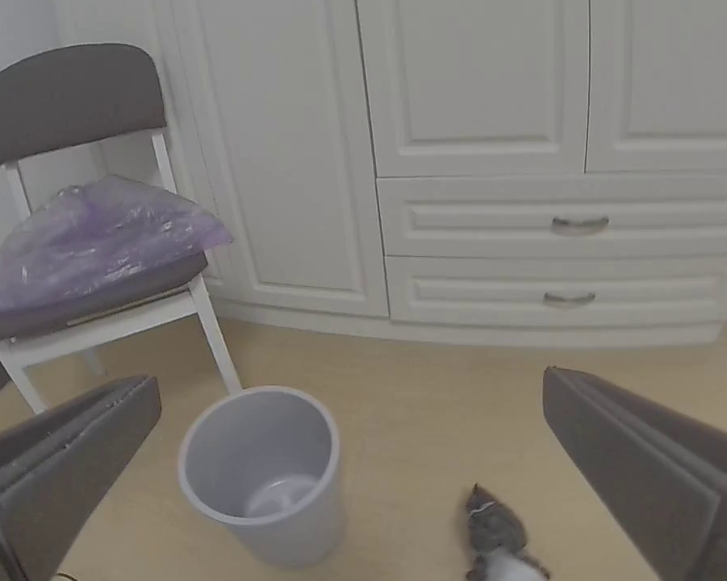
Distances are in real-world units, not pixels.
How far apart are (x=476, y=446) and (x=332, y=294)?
0.463 m

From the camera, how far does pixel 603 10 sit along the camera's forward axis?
516 mm

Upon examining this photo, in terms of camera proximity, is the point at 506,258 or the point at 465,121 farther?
the point at 506,258

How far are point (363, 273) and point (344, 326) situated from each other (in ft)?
0.646

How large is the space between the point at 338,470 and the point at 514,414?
17.27 inches

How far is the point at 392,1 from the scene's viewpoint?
0.585 meters

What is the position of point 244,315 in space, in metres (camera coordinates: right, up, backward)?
(-0.331, -0.077, -1.167)

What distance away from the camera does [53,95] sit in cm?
65.0

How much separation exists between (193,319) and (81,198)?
60.9cm

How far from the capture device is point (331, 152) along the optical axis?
0.789 meters

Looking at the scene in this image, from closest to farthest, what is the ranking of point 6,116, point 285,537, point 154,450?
point 285,537, point 6,116, point 154,450

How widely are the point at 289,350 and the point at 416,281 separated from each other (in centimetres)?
38.1

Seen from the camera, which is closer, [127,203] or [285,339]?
[127,203]

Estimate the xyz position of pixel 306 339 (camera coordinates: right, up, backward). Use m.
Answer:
(-0.147, -0.130, -1.109)

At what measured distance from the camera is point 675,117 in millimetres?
589

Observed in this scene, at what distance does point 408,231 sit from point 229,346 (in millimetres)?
582

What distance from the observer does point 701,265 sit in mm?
743

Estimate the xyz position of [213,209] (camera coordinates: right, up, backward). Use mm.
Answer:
(-359, 182, -952)

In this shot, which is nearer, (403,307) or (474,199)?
(474,199)

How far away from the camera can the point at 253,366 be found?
104.5 centimetres

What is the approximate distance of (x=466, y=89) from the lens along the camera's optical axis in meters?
0.654

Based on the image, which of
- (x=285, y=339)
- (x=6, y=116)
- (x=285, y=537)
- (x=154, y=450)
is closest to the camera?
(x=285, y=537)

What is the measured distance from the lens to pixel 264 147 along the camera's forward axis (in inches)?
32.18
